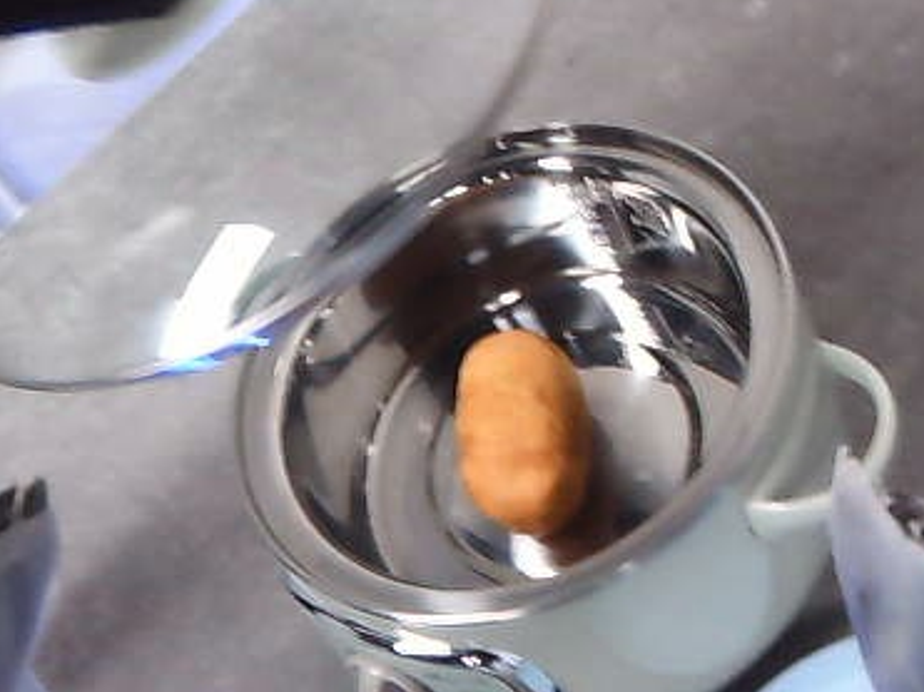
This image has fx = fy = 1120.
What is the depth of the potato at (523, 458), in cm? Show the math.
True size ≈ 8.7 cm
Edges: (523, 332), (523, 533)
Size in pixels = 533 - 332 = 201 px
Distance = focal length · true size / size in pixels = 1120 · 8.7 / 201 = 48.5 cm
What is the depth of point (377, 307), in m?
0.525
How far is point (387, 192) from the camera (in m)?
0.502
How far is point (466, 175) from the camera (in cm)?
51.3
